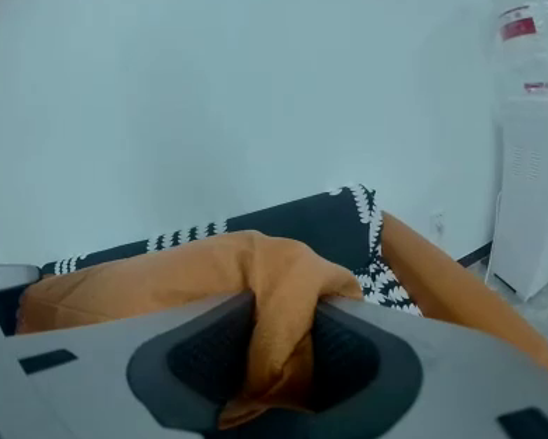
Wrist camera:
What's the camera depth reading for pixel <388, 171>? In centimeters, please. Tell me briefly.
Around 67.7 cm.
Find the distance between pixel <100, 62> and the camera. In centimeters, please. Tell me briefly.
47.3 cm from the camera.
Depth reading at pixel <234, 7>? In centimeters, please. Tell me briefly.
Roughly 44.6 cm.
